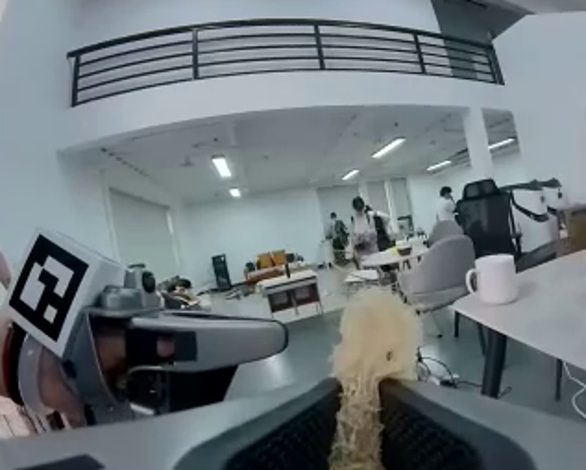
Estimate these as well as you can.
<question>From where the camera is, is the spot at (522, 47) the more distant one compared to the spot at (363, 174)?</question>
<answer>no</answer>
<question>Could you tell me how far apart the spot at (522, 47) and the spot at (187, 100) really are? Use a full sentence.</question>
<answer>The straight-line distance between the spot at (522, 47) and the spot at (187, 100) is 4.59 m.</answer>
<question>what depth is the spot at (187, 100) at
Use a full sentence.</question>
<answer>The spot at (187, 100) lies at roughly 2.85 m from the camera.</answer>
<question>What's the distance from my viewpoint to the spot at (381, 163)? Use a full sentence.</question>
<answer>The range from the camera to the spot at (381, 163) is 5.50 m.</answer>
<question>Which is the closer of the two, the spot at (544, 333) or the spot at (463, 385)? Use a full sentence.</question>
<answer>In the depth comparison of the spot at (544, 333) and the spot at (463, 385), the closer one is the spot at (544, 333).</answer>
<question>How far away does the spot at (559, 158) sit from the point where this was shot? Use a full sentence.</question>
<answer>The distance between the lens and the spot at (559, 158) is 2.56 m.</answer>
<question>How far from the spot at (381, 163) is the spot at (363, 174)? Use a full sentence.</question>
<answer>In the real scene, the spot at (363, 174) and the spot at (381, 163) are separated by 0.53 m, point to point.</answer>
